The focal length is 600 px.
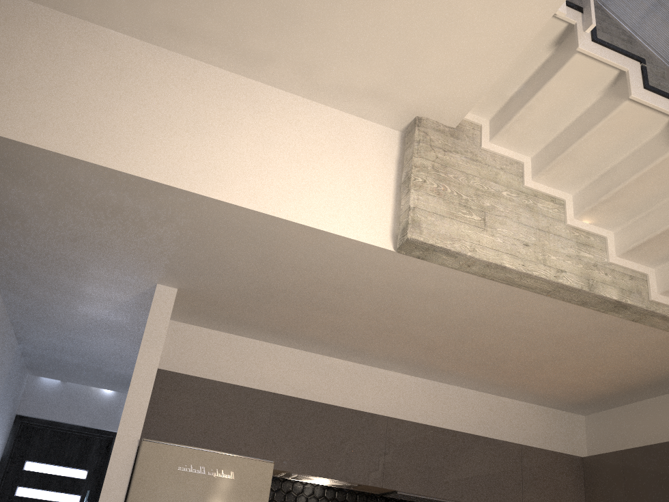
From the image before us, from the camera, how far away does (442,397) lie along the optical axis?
5.17 meters

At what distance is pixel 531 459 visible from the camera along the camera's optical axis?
15.8ft

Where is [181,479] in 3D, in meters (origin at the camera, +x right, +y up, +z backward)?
(-0.91, -1.35, -3.51)

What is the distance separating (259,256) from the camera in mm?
3543

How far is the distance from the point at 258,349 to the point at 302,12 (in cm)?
265

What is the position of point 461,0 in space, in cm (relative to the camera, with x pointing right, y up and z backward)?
(59, 115, -287)

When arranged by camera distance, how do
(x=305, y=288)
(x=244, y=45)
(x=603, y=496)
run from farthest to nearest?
(x=603, y=496) > (x=305, y=288) > (x=244, y=45)

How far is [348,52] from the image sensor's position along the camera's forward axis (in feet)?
10.6

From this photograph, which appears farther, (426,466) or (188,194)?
(426,466)

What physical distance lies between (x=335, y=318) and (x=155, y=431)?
1.41 m

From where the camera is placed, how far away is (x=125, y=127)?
3.05 m

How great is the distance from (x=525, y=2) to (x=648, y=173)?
1117mm

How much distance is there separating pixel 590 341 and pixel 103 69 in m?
3.43

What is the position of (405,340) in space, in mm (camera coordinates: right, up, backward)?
(524, -663, -4447)

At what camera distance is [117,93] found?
10.2ft

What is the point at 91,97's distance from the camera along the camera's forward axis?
120 inches

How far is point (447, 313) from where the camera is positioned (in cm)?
394

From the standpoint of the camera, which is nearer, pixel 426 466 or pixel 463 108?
pixel 463 108

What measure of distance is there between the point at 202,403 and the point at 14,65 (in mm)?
2319

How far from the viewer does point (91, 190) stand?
313 centimetres

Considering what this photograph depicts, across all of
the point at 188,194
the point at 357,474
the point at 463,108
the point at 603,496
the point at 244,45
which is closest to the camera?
the point at 188,194

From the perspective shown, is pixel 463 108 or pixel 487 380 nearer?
pixel 463 108

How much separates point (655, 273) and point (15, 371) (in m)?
5.59
